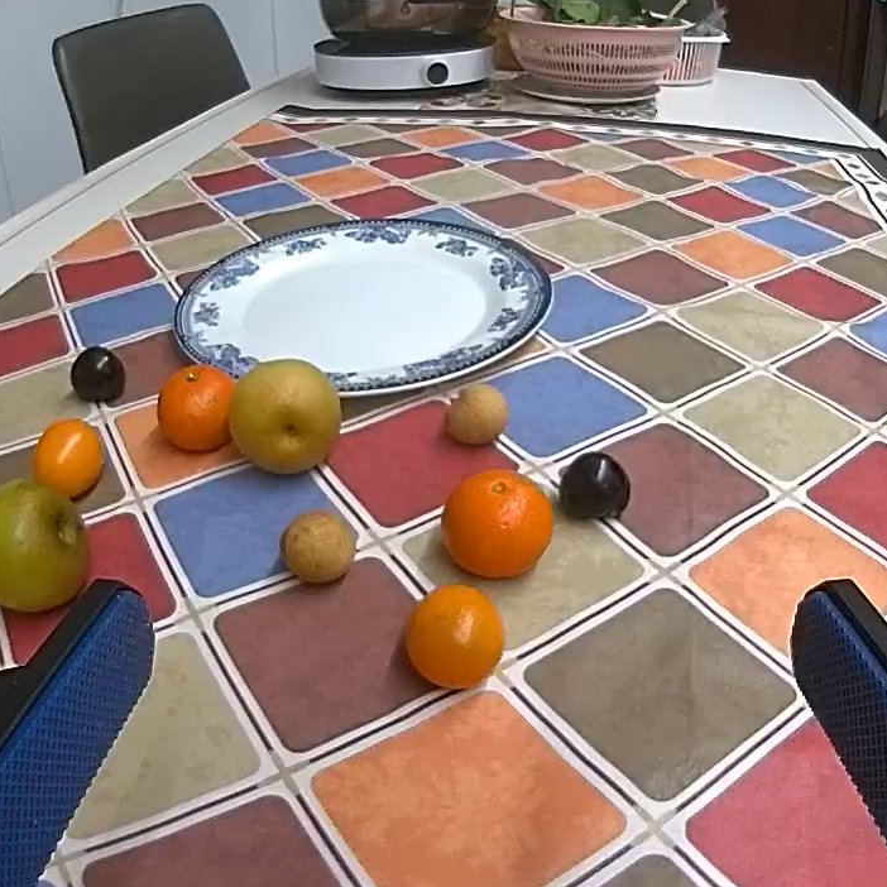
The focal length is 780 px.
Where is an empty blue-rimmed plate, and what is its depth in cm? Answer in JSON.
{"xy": [526, 293], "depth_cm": 44.5}
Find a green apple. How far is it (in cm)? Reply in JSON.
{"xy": [27, 546], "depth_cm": 23.2}
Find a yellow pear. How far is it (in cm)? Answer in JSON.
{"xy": [282, 416], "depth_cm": 30.4}
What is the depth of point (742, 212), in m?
0.607
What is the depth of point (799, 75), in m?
2.309
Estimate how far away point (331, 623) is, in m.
0.255
